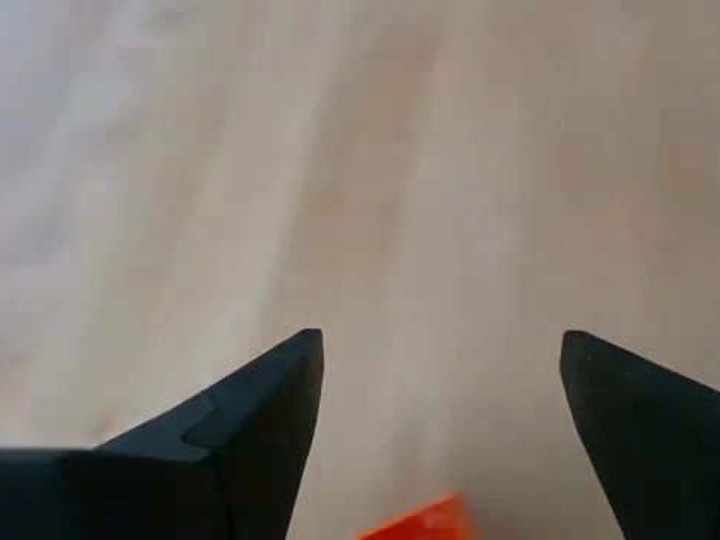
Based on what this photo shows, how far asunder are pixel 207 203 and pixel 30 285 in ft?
0.27

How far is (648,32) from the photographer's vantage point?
206 mm

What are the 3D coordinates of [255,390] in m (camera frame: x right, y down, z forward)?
(-0.016, 0.019, 0.076)

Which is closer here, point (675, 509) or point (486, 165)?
point (675, 509)

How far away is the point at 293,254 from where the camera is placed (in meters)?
0.20

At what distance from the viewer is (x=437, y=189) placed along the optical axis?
0.20 m

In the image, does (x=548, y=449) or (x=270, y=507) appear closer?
(x=270, y=507)

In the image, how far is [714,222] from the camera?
166 millimetres

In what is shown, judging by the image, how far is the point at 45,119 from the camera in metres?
0.26

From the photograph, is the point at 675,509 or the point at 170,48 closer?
the point at 675,509

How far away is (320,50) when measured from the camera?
241mm

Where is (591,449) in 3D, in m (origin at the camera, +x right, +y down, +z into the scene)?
(0.045, 0.035, 0.090)

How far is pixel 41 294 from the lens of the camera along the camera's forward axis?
0.21 metres

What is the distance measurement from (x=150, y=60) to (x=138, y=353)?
0.16 meters

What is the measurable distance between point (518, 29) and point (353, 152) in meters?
0.10

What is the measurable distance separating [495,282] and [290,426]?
111mm

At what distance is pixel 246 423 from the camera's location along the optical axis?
2.68 inches
